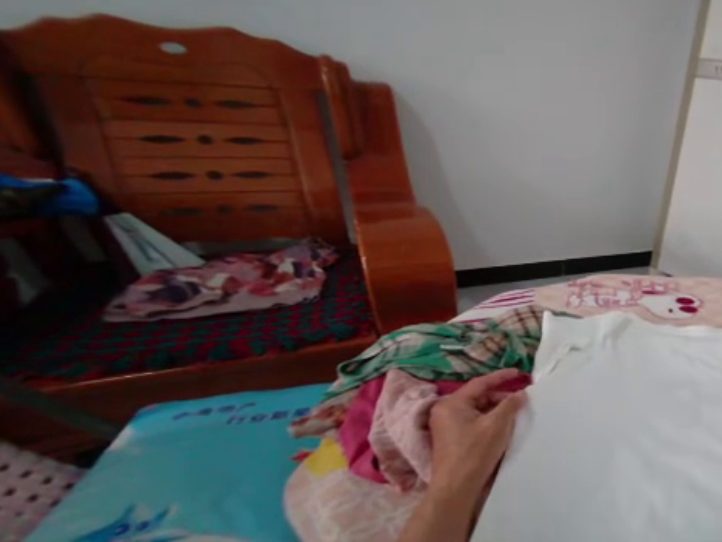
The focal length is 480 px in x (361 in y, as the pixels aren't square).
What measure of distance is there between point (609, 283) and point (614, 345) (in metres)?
0.244

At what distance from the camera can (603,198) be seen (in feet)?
5.538

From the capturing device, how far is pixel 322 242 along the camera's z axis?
4.872 ft

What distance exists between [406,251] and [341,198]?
1.506 feet

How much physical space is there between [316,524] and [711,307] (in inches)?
24.40

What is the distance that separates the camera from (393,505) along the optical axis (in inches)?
18.21

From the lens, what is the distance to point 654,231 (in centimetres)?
156.7

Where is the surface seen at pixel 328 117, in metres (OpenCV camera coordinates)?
(-0.063, -0.478, 1.361)

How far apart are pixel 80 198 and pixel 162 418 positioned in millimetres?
740

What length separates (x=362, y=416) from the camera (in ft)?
1.744

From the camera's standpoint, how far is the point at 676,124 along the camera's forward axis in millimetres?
1332

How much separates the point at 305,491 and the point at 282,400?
25.0 centimetres

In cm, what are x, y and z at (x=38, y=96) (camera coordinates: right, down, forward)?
(-55.6, -45.7, 144.8)

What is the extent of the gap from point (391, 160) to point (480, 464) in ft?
3.967

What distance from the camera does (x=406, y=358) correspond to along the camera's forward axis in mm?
564

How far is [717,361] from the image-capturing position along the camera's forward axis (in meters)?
0.520

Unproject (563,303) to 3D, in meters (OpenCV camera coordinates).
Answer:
(0.295, 0.070, 0.767)

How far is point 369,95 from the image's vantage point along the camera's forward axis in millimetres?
1380
